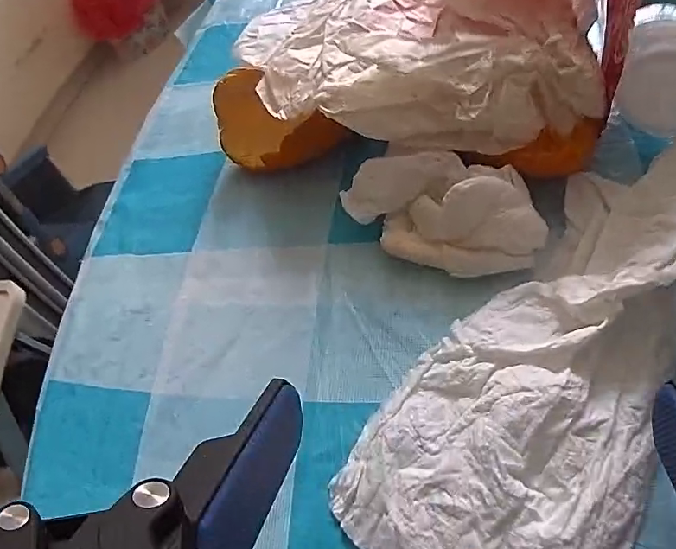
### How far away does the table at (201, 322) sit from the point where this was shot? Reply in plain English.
Approximately 18.1 cm.

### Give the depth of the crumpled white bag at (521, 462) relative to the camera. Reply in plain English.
10.9 cm from the camera.

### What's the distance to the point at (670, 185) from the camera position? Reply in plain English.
13.0 cm, roughly.

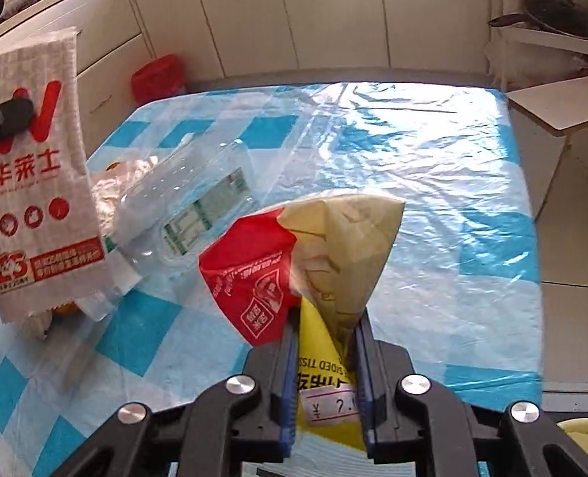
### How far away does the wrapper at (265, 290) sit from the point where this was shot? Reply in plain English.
Approximately 11.5 cm.

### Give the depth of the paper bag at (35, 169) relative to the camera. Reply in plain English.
13.4 cm from the camera.

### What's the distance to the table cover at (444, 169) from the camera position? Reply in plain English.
25.0 cm, roughly.

